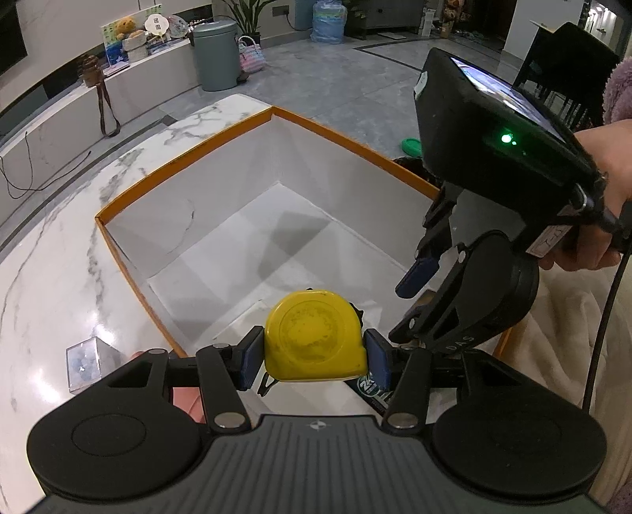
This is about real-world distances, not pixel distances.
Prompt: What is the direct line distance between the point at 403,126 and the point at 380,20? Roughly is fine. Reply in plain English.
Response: From the point at 403,126 to the point at 380,20 it is 1.87 m.

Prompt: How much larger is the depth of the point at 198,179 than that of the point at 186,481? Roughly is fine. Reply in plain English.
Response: The point at 198,179 is more remote from the camera than the point at 186,481 by 0.23 m.

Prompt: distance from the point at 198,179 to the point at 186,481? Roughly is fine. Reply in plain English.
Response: The Euclidean distance from the point at 198,179 to the point at 186,481 measures 0.28 m.

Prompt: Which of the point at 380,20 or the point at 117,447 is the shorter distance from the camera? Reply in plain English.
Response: In this photo, of the point at 380,20 and the point at 117,447, the one closer to the camera is the point at 117,447.

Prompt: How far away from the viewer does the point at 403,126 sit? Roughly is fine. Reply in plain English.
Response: The point at 403,126 has a depth from the camera of 1.23 m.

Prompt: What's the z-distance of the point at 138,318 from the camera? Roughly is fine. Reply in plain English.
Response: Along the camera's viewing axis, the point at 138,318 is 0.27 m out.

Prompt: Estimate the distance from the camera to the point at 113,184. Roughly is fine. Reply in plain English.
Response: The point at 113,184 appears at a camera distance of 0.39 m.

